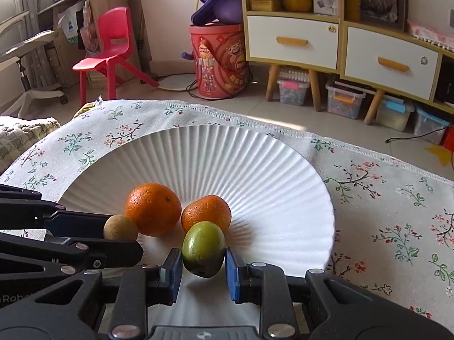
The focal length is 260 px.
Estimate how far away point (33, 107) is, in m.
1.50
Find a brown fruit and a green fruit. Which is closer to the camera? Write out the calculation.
Brown fruit: at (120, 228), depth ≈ 16.5 cm
Green fruit: at (204, 253), depth ≈ 13.3 cm
Compare the depths: 13.3 < 16.5
Closer: green fruit
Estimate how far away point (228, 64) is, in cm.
105.5
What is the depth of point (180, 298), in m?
0.15
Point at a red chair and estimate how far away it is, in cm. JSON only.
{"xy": [109, 47], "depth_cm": 124.4}
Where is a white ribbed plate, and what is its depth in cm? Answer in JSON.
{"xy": [240, 157], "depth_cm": 23.0}
